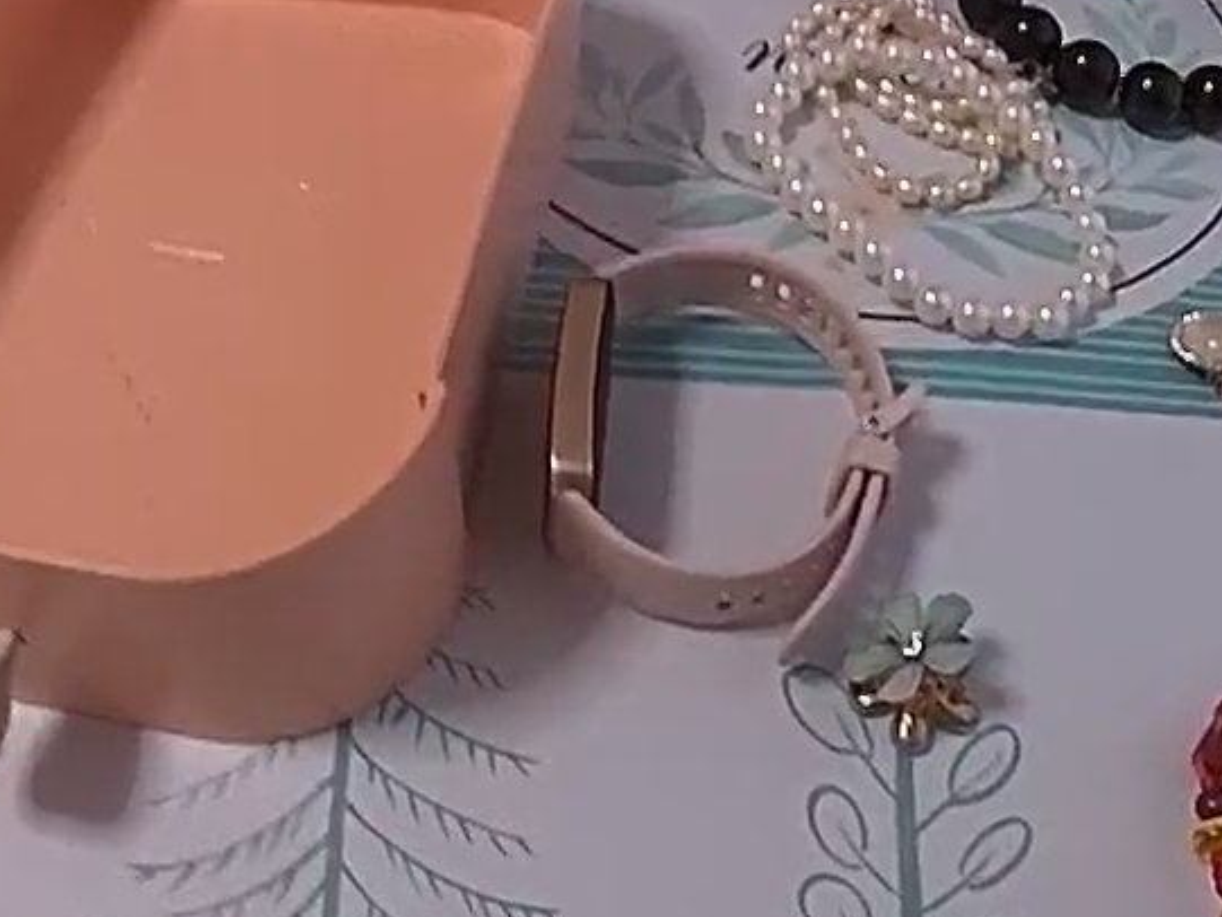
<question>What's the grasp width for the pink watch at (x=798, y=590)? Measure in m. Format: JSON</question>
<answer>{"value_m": 0.056}</answer>
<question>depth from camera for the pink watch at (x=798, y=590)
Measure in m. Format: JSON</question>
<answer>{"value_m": 0.218}</answer>
